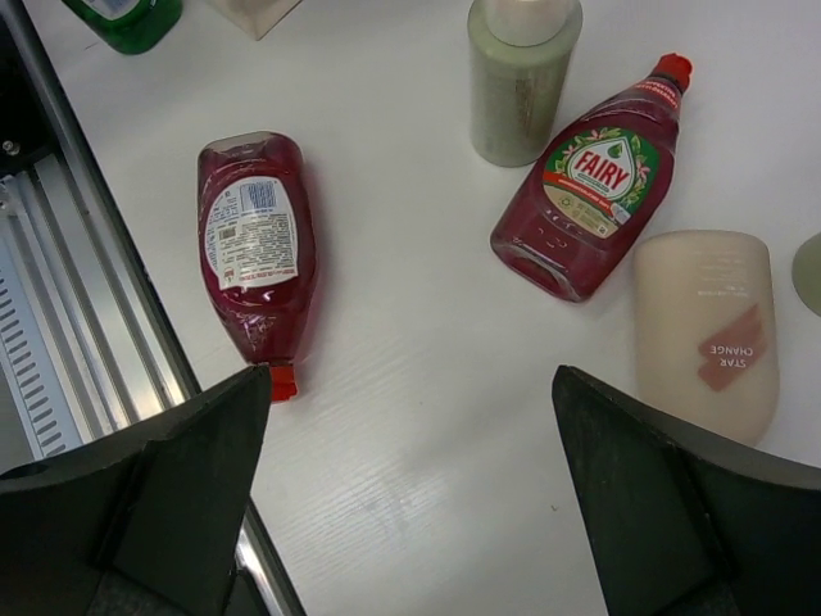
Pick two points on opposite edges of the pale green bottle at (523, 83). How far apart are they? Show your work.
Actual span: about 6.0 cm
Edges: (471, 83), (563, 83)
Apparent span = 563 - 471 = 92 px
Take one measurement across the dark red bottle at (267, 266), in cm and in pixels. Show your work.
Actual span: about 8.5 cm
Edges: (202, 270), (316, 264)
Apparent span = sqrt((316 - 202)^2 + (270 - 264)^2) = 114 px
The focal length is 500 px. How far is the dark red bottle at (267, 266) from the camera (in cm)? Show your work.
Distance from the camera = focal length * actual span / apparent span = 500 * 8.5 / 114 = 37.3 cm
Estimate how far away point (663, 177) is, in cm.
35.5
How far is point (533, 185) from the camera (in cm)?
35.9
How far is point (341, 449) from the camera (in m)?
0.371
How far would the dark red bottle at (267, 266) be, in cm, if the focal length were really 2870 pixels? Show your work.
Distance from the camera = focal length * actual span / apparent span = 2870 * 8.5 / 114 = 214.0 cm
